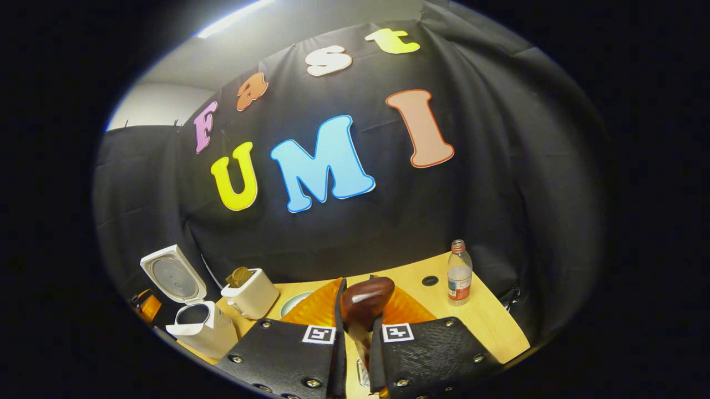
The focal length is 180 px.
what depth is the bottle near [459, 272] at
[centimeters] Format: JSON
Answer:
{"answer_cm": 31.9}
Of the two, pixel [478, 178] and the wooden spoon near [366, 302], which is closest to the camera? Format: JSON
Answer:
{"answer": "wooden spoon near [366, 302]"}
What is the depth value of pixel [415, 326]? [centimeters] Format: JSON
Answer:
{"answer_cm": 6.1}
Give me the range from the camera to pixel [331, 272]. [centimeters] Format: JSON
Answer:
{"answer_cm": 69.5}
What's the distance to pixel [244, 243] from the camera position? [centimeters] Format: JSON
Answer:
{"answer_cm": 72.9}
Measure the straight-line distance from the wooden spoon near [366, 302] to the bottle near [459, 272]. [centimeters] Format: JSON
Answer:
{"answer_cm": 34.9}
